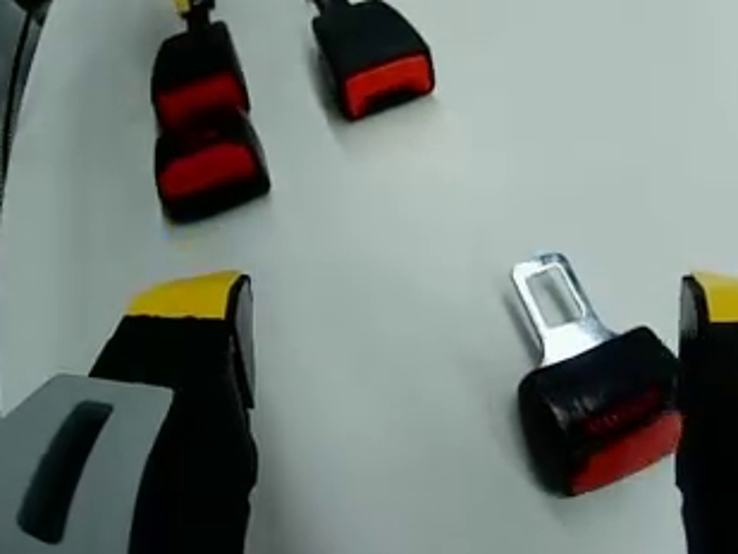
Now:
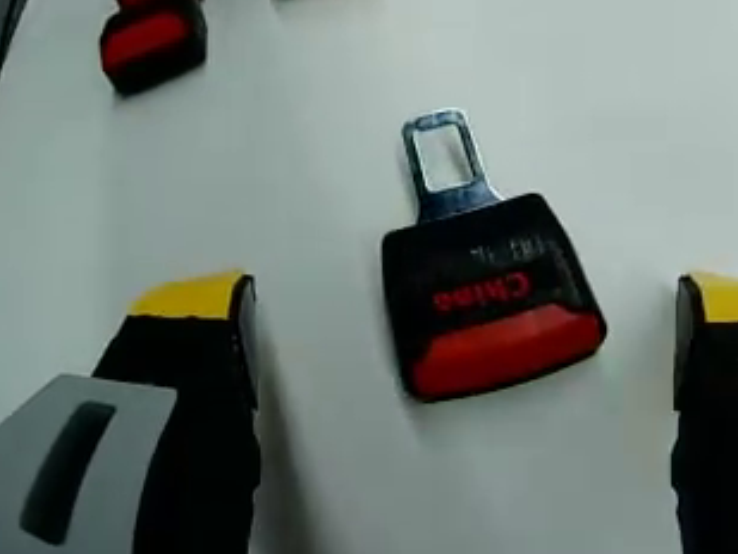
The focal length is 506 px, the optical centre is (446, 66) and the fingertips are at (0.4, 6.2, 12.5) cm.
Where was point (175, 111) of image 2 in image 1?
[246, 244]
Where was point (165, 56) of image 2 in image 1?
[231, 187]
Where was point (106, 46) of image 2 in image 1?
[163, 173]
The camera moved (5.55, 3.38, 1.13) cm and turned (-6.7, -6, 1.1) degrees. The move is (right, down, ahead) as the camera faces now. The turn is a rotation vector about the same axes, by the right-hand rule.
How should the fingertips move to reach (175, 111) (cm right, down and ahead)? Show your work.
Match in image 1: (246, 244)
Lens distortion: too large to triangulate
Depth: about 20.0 cm
Right of the camera: about -11.9 cm
Down from the camera: about 2.0 cm
Offset = (right, down, depth) - fingertips = (-11.9, 2.0, 20.0) - (0.4, 6.2, 12.5) = (-12.3, -4.2, 7.5) cm
If I closed now, would that point be between the fingertips? no
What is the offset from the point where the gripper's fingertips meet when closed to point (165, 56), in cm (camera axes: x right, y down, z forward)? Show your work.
Match in image 1: (231, 187)
Lens distortion: too large to triangulate
Depth: about 20.2 cm
Right of the camera: about -12.5 cm
Down from the camera: about -0.4 cm
Offset = (right, down, depth) - fingertips = (-12.5, -0.4, 20.2) - (0.4, 6.2, 12.5) = (-12.9, -6.6, 7.7) cm
If I closed now, would that point be between the fingertips? no
